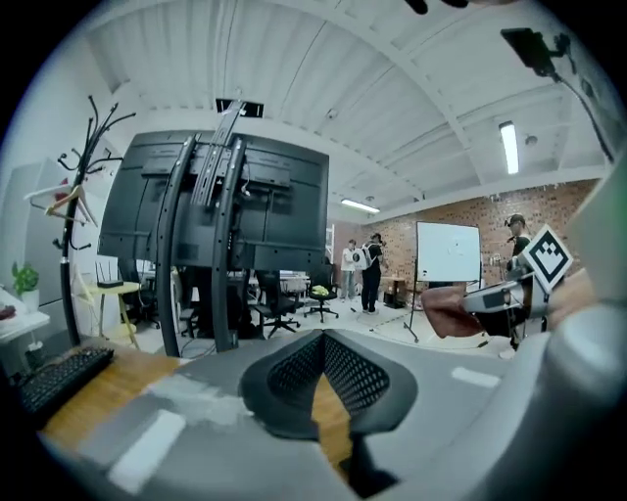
Could you estimate how far the surface at column 372, row 157 is from the camera?
(a) 4.04 m
(b) 2.25 m
Answer: (b) 2.25 m
Camera-to-surface at column 329, row 279 range?
(a) 3.00 m
(b) 1.68 m
Answer: (a) 3.00 m
The surface at column 407, row 158 vs the surface at column 290, row 261: how much deeper into the scene is the first?
(a) 5.96 m
(b) 1.44 m
(c) 2.32 m
(d) 3.72 m
Answer: (b) 1.44 m
